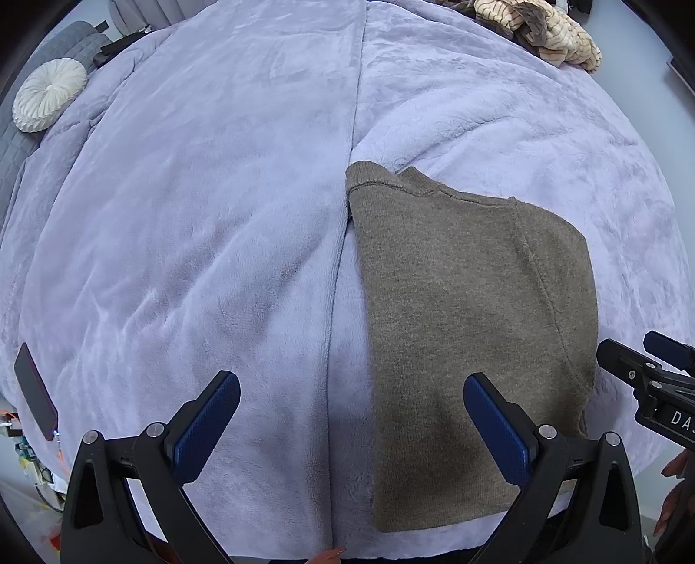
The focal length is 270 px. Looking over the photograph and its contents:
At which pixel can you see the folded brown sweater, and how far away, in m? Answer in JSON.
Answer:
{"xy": [469, 312], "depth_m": 0.181}

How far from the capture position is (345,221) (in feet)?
0.737

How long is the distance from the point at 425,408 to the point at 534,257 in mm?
156

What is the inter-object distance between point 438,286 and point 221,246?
189mm

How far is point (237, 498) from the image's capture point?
16.6 centimetres

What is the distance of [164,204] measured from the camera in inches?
9.11

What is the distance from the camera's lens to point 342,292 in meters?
0.212

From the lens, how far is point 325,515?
0.538 ft

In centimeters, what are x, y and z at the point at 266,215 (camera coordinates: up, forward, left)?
(7.2, 22.5, 7.4)

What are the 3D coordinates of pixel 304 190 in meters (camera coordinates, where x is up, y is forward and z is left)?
(0.097, 0.231, 0.041)

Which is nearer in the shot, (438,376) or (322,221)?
(438,376)

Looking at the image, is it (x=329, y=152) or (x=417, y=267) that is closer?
(x=417, y=267)

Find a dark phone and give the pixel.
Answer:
[35,403]

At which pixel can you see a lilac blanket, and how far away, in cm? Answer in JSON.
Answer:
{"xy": [195, 242], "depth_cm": 22.2}

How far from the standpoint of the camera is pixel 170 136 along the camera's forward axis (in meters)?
0.252

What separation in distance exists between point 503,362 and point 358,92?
1.120 ft

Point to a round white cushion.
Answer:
(49, 100)

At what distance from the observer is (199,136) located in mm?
252

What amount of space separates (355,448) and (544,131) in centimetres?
45.1

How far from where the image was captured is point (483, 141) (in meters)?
0.246
